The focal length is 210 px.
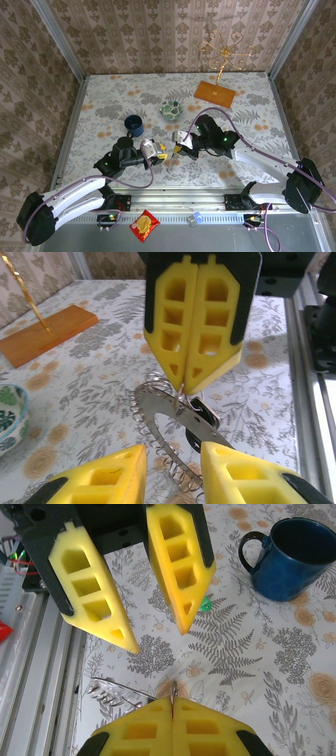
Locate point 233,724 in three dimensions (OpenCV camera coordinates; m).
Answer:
(0.021, 0.031, 0.066)

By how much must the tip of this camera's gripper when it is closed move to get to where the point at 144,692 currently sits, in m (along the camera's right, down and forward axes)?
(-0.032, 0.041, 0.158)

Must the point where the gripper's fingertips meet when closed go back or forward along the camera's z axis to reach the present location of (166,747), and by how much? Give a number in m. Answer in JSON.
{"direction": "back", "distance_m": 0.038}

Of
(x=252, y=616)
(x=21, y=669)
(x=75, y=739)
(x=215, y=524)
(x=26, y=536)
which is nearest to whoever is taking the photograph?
(x=26, y=536)

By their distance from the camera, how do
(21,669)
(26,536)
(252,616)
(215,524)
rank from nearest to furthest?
(26,536) → (21,669) → (252,616) → (215,524)

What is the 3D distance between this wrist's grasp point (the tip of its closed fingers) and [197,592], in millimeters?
57

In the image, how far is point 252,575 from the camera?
1.067ft

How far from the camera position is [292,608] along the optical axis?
0.31 meters

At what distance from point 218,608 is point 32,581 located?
0.29 metres

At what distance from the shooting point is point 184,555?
105mm

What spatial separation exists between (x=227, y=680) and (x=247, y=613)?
11.0 cm

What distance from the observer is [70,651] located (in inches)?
11.01

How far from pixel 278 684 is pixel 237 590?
0.499 feet

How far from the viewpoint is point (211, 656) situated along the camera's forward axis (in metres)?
0.28

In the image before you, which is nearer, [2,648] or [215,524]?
[2,648]

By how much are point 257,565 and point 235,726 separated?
290mm

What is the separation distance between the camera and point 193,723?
0.07 metres

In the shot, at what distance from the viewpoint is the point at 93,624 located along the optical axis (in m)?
0.10

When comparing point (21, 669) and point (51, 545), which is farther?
point (21, 669)

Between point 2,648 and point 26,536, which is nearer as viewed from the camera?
point 26,536

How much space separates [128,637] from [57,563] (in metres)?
0.04

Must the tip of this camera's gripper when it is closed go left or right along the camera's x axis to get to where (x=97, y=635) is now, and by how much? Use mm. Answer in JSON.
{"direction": "left", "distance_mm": 35}

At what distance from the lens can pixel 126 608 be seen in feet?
1.01

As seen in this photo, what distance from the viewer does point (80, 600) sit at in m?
0.09

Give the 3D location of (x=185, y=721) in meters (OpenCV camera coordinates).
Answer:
(0.006, 0.031, 0.070)

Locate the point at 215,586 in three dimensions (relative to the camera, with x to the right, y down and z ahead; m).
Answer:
(0.075, -0.069, 0.330)

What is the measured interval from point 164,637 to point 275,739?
181mm
